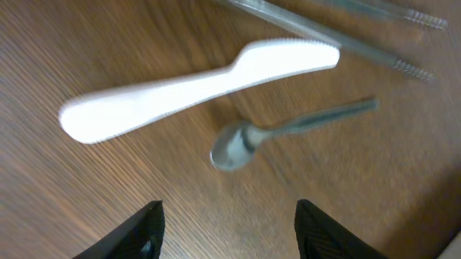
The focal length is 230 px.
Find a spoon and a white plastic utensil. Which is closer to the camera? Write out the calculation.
Spoon: pixel (242, 137), depth ≈ 15.3 cm
White plastic utensil: pixel (108, 112), depth ≈ 12.7 cm
Depths: 12.7 < 15.3
Closer to the camera: white plastic utensil
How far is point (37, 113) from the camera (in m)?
0.119
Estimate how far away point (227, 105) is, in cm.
14.8
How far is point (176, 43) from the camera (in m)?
0.135
